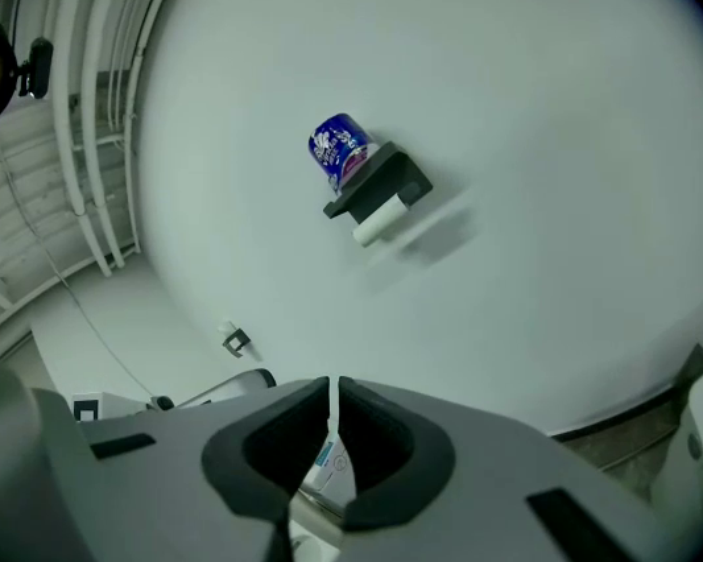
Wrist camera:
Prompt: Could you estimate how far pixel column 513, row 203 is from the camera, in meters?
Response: 0.28 meters

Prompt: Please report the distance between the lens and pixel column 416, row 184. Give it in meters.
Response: 0.29 meters

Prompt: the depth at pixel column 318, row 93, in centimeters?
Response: 32 centimeters

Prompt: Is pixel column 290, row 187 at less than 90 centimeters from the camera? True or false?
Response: True

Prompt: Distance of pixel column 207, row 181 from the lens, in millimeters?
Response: 586 millimeters

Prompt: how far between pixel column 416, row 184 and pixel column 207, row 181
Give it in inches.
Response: 29 inches

